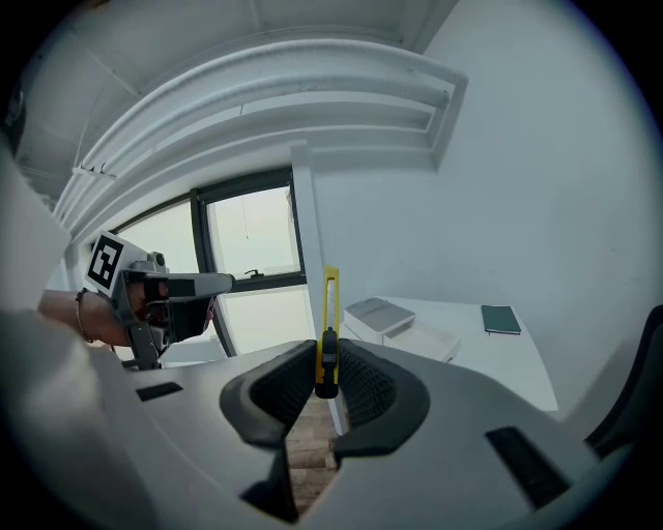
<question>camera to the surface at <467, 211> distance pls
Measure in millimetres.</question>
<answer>roughly 762 millimetres</answer>
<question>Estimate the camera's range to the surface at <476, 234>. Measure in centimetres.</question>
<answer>roughly 73.0 centimetres</answer>
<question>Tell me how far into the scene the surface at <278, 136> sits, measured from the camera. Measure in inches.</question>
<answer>roughly 31.7 inches</answer>
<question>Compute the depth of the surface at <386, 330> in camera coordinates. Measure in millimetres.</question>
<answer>roughly 487 millimetres</answer>
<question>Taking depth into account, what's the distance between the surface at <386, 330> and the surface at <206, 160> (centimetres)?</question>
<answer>roughly 142.6 centimetres</answer>
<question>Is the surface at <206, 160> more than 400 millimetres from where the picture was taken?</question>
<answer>yes</answer>
